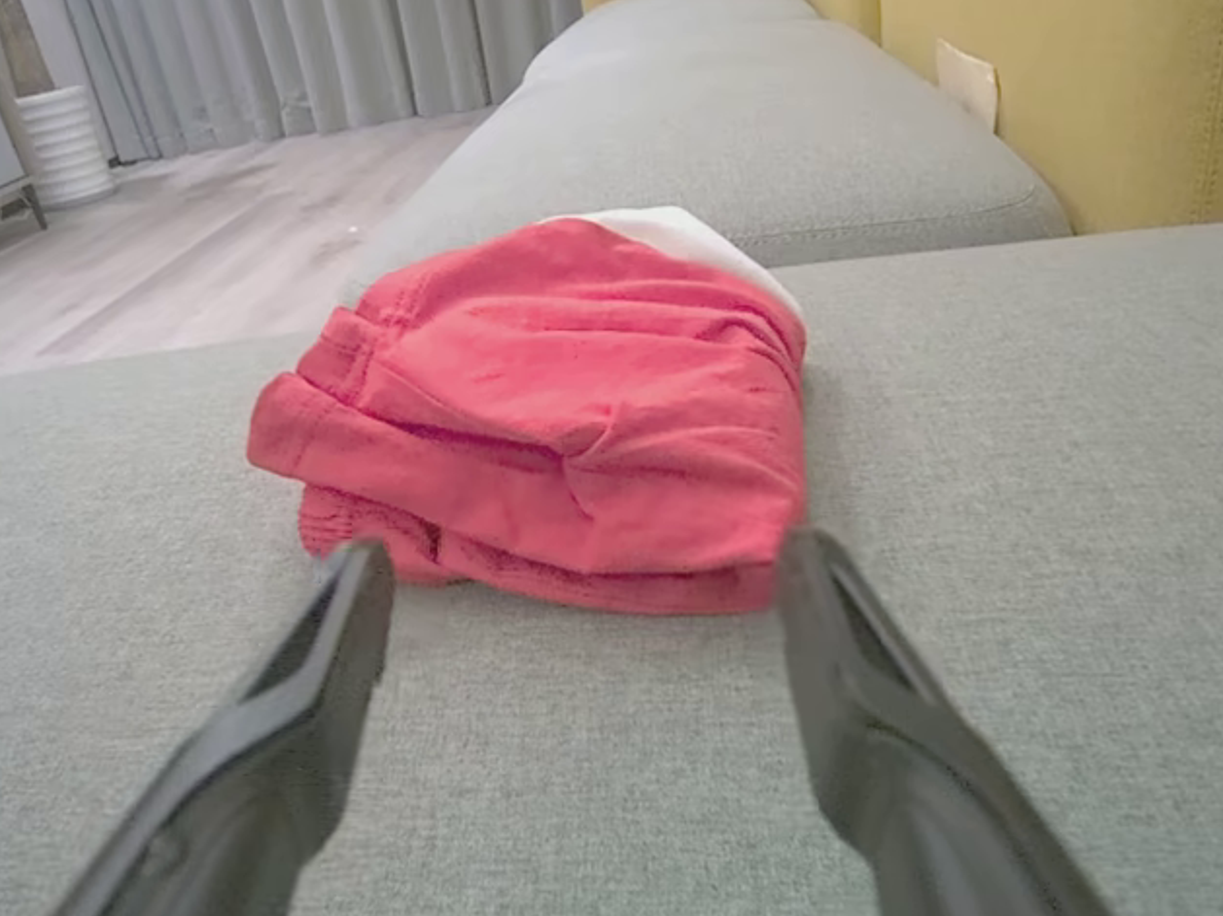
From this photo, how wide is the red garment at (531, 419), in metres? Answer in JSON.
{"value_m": 0.139}
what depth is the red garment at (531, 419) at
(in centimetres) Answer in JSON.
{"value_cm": 23.8}
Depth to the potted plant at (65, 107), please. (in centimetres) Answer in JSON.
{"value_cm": 319.6}
